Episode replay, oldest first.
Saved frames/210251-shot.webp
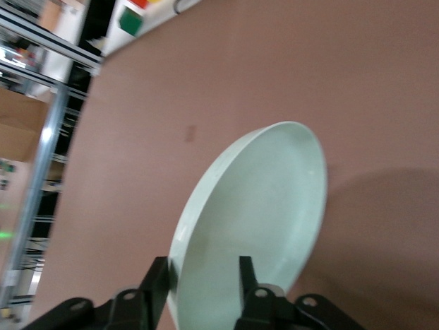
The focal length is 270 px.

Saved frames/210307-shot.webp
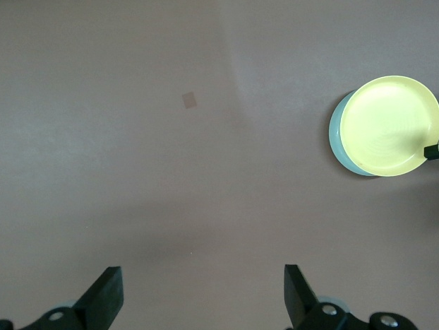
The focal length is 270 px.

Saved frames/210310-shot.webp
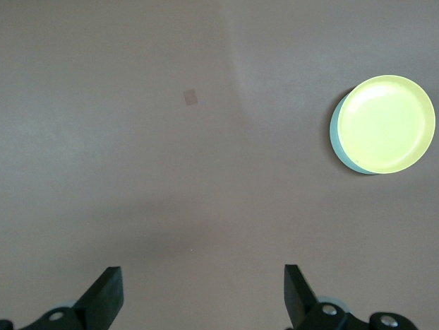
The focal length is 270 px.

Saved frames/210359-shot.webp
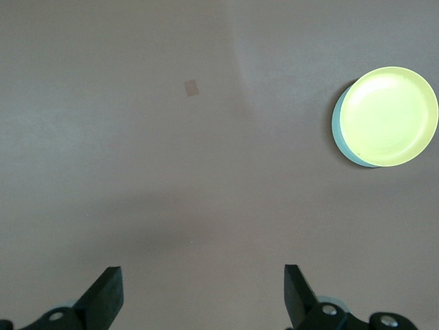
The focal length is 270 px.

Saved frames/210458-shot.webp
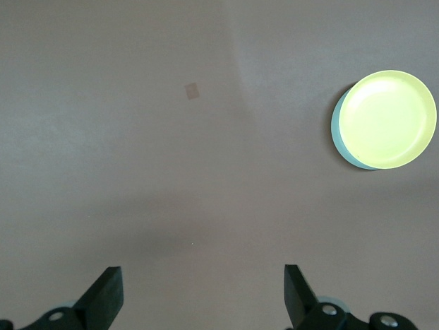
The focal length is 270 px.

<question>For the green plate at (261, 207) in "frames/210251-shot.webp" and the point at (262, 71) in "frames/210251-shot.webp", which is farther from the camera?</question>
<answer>The point at (262, 71) in "frames/210251-shot.webp", I'd say.</answer>
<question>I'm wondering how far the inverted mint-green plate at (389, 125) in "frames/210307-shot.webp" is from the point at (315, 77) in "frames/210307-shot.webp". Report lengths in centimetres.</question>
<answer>~16.9 cm</answer>
